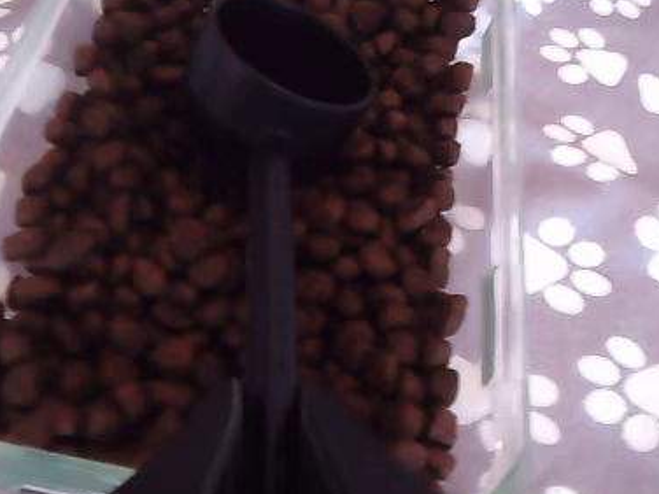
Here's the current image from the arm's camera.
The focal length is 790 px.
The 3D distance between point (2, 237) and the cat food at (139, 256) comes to 1.2 inches.
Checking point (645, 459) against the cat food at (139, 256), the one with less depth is the cat food at (139, 256).
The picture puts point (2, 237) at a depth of 6.8 inches.
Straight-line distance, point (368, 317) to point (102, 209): 2.6 inches.
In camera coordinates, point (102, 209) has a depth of 7.0 inches.
